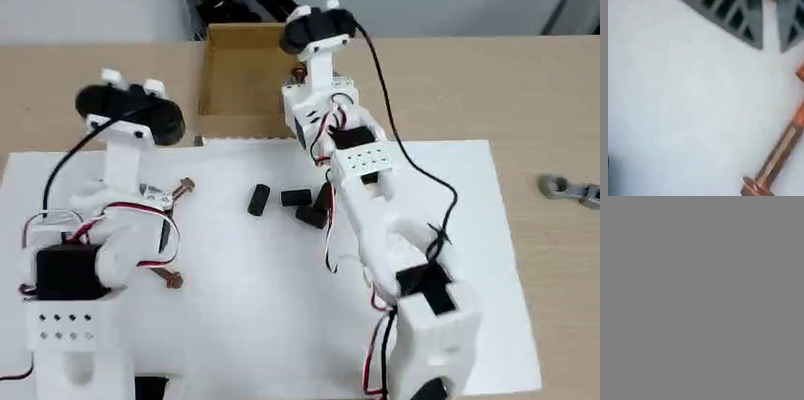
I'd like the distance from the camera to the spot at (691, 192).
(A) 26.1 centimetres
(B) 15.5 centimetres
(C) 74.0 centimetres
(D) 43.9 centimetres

(A) 26.1 centimetres

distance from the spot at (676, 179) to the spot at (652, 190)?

3.2 centimetres

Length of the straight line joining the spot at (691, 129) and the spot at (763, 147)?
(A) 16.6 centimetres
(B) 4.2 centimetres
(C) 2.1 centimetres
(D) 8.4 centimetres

(D) 8.4 centimetres

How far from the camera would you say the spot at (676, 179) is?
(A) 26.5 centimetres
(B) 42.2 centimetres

(A) 26.5 centimetres

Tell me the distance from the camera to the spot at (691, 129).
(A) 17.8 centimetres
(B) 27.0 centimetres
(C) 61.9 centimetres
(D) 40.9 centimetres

(B) 27.0 centimetres

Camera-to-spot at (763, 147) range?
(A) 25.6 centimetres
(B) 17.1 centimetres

(A) 25.6 centimetres

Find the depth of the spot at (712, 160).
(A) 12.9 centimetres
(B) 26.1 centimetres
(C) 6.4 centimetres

(B) 26.1 centimetres

